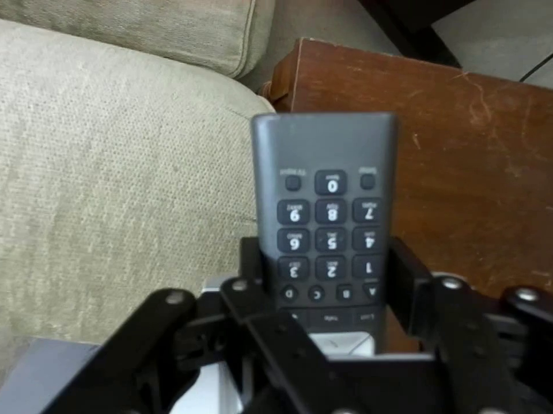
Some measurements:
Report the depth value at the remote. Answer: 14.2 cm.
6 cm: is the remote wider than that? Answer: No.
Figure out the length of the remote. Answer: 7.9 cm.
